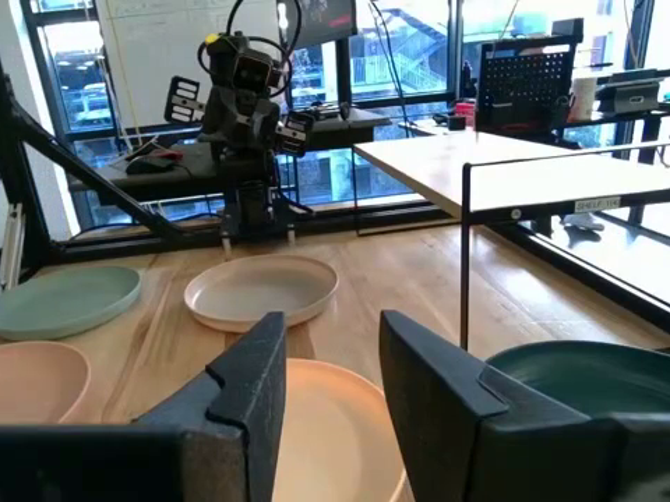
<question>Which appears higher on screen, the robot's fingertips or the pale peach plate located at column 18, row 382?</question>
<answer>In the picture, the robot's fingertips appear higher than the pale peach plate located at column 18, row 382.</answer>
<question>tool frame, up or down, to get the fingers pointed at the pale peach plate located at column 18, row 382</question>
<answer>It's down.</answer>
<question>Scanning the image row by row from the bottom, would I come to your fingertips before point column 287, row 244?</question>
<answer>Yes.</answer>
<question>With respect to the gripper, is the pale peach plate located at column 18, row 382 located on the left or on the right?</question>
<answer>Left, judging by the image.</answer>
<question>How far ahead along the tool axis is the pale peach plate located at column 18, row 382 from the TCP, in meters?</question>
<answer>Something like 0.263m.</answer>
